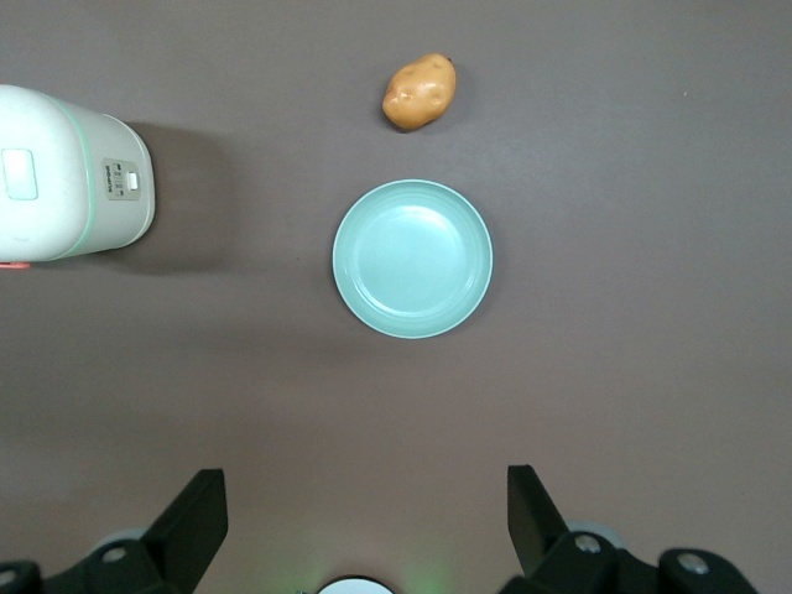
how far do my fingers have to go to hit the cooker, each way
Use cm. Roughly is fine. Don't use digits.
Left by thirty centimetres, up by thirteen centimetres, forward by thirty centimetres
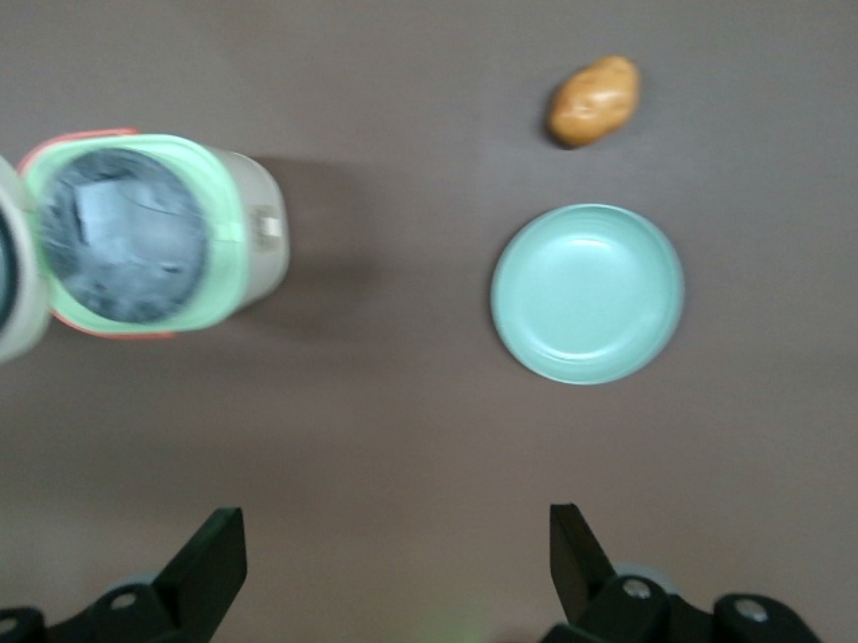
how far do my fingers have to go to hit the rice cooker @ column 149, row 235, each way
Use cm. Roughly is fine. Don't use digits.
Left by twenty-two centimetres, up by nine centimetres, forward by twenty-six centimetres
